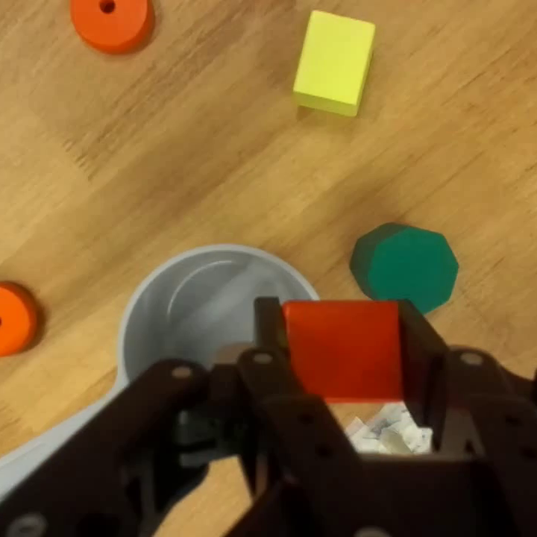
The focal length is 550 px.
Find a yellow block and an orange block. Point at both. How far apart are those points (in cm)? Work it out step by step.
Yellow block: at (335, 61), depth ~ 23.2 cm
Orange block: at (343, 358), depth ~ 15.5 cm
Difference in the image plane ~ 11.4 cm
Depth difference = 23.2 - 15.5 = 7.7 cm
Distance = sqrt(difference in the image plane**2 + depth difference**2) = sqrt(11.4**2 + 7.7**2) = 13.8 cm
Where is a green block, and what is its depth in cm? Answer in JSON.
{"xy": [414, 269], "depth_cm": 23.1}
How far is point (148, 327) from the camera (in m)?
0.247
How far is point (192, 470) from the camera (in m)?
0.120
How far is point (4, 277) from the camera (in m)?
0.276
